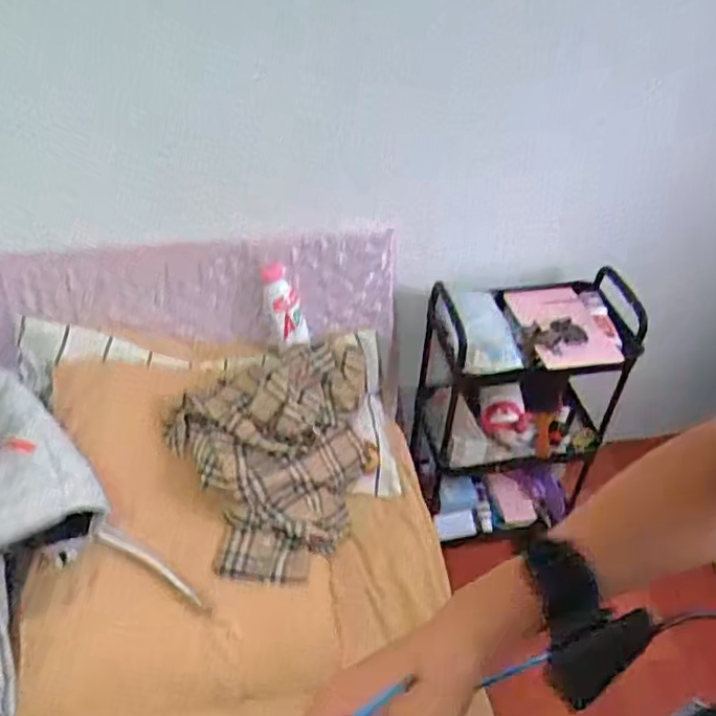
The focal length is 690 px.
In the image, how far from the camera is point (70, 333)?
115.5 centimetres

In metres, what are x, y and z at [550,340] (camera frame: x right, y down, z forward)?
(0.330, -0.030, 1.194)

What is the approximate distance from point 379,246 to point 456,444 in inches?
15.76

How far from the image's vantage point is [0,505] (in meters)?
0.926

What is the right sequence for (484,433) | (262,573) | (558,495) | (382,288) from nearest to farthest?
(262,573) < (382,288) < (484,433) < (558,495)

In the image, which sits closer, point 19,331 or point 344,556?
point 344,556

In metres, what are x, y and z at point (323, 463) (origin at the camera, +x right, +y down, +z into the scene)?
(-0.055, 0.170, 1.124)

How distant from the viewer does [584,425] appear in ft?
4.492

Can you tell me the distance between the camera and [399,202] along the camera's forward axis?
98.2cm

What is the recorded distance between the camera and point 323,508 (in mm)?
1099

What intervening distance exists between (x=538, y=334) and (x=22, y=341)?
34.10 inches

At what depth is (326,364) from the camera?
45.63 inches

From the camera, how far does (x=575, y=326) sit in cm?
123.0

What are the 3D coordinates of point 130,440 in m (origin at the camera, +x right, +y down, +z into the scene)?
(-0.390, 0.141, 1.189)

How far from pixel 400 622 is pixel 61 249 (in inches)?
32.40

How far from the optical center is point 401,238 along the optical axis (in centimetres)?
109.9

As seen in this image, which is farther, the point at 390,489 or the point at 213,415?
the point at 390,489

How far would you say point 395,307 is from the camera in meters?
1.221

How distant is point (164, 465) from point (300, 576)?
0.326 meters

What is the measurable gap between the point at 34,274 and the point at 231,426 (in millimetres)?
438

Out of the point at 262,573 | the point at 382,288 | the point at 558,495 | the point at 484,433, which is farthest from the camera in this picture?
the point at 558,495

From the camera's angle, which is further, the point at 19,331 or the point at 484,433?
the point at 484,433

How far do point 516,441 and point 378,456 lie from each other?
12.22 inches
